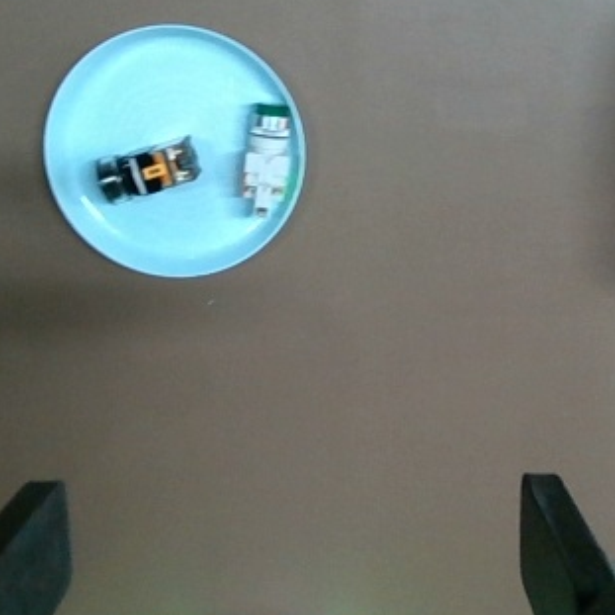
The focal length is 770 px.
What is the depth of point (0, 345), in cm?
59.6
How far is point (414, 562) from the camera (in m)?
0.67
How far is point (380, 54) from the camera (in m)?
0.56
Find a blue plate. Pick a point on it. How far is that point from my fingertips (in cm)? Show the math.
Where the fingertips would meet: pixel (300, 494), depth ≈ 16.4 cm
Blue plate: pixel (135, 99), depth ≈ 55.6 cm
Ahead = object depth - fingertip depth = 55.6 - 16.4 = 39.2 cm
Right of the fingertips ≈ -14.4 cm
Down from the fingertips ≈ -13.8 cm
Straight-line distance = sqrt(ahead^2 + right^2 + down^2) = sqrt(39.2^2 + (-14.4)^2 + (-13.8)^2) = 44.0 cm
